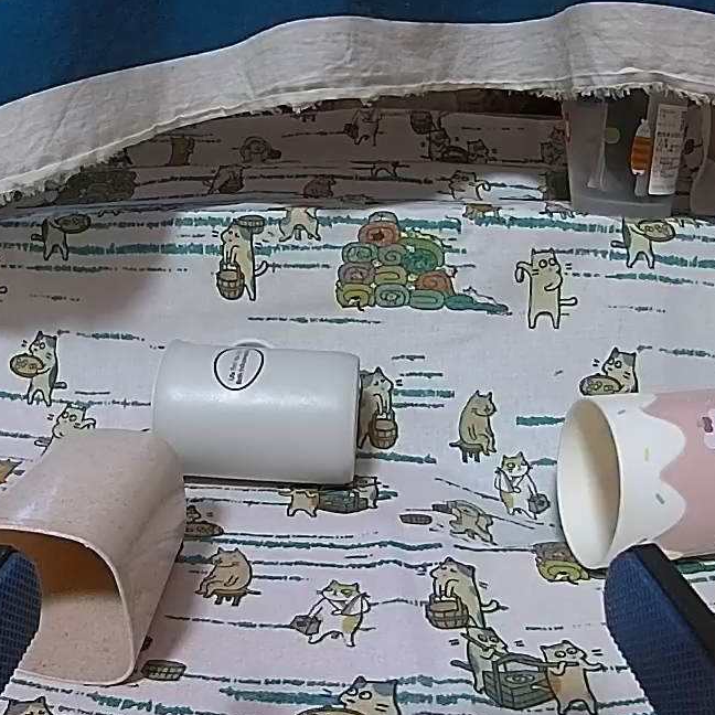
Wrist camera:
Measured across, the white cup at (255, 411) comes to 4.3 in.
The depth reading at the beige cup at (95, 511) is 9.3 in.
